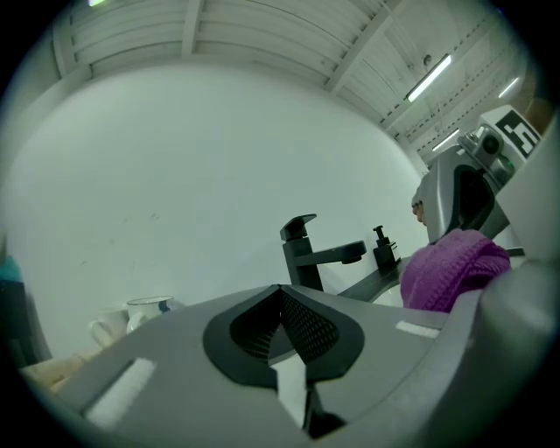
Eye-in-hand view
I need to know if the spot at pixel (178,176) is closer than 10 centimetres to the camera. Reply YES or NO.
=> NO
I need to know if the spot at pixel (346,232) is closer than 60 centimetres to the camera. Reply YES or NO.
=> YES
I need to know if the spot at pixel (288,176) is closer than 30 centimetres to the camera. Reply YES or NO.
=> NO
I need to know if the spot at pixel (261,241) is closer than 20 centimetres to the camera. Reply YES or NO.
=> NO
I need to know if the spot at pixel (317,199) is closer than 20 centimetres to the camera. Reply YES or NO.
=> NO
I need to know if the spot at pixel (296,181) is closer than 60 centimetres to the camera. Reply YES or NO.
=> YES
